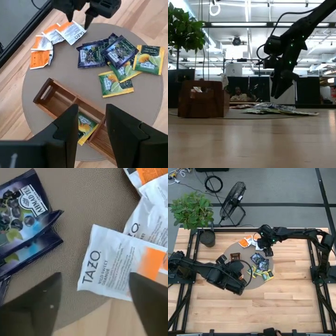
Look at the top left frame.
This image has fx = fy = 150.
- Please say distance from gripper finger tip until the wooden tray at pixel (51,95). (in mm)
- 303 mm
